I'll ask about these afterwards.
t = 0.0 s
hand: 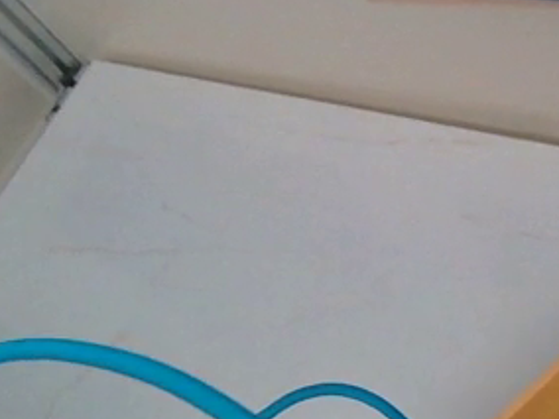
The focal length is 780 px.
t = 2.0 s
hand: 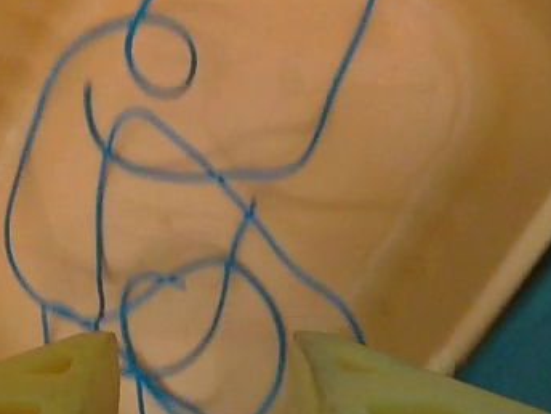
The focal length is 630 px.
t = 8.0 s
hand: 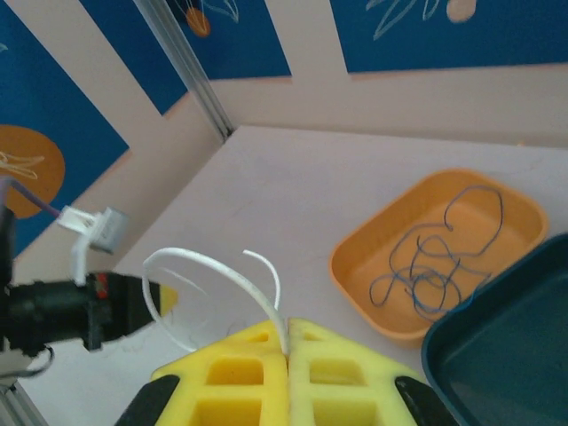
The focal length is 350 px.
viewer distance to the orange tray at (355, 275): 492 millimetres
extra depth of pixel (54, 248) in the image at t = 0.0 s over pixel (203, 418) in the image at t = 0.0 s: 139 millimetres
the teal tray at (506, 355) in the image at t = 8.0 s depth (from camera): 367 millimetres
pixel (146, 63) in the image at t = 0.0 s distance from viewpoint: 729 millimetres
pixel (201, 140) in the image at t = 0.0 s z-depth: 650 millimetres
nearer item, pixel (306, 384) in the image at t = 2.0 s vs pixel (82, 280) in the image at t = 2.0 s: Pixel (306, 384) in the image at t = 2.0 s
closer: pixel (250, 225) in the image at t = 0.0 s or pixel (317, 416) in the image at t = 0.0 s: Pixel (317, 416) in the image at t = 0.0 s
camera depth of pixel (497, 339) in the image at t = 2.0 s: 143 millimetres
